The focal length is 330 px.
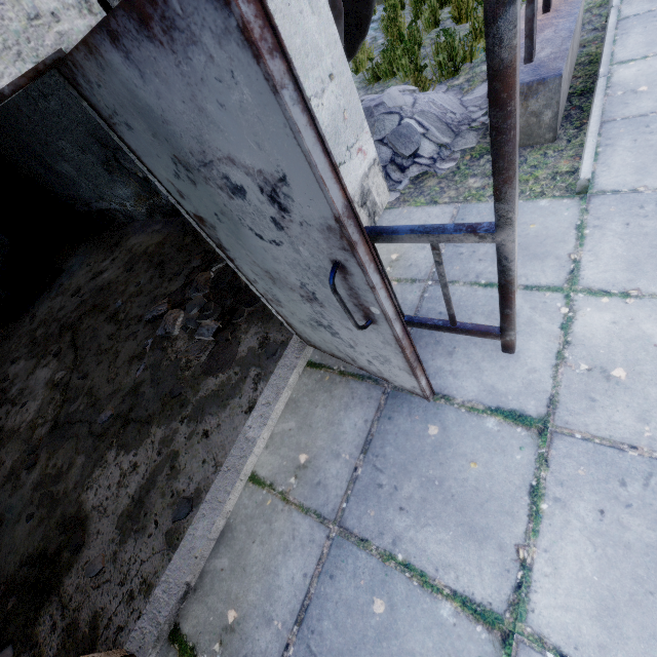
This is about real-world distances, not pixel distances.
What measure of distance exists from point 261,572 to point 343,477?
78 centimetres

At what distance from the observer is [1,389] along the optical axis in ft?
16.3

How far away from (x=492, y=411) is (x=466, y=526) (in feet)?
2.23

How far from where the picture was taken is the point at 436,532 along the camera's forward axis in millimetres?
1837

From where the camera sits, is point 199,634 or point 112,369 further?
point 112,369

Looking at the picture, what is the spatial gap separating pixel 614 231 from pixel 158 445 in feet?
13.3

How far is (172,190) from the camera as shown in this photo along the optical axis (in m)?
1.68

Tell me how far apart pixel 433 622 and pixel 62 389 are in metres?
4.76

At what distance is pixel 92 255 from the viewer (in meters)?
6.68

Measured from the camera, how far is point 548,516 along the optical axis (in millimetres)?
1678

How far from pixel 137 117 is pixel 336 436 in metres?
2.12

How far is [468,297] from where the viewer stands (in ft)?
8.49

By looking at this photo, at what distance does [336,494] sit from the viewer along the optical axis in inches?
85.7

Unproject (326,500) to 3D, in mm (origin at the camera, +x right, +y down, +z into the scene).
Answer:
(-10, 1141, 2180)

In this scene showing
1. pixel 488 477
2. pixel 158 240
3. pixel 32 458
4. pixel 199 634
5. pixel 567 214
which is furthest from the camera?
pixel 158 240

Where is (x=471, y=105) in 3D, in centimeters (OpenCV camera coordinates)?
(178, -277, 407)

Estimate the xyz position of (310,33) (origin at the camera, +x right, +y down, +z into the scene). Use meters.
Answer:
(-0.13, -2.14, 2.38)

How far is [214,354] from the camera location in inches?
131

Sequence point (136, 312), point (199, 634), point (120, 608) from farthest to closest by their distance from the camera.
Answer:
point (136, 312)
point (120, 608)
point (199, 634)

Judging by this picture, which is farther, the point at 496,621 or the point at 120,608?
the point at 120,608

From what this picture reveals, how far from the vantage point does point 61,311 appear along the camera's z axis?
18.7ft

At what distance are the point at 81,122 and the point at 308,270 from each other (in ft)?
17.7

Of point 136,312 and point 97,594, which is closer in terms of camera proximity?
point 97,594
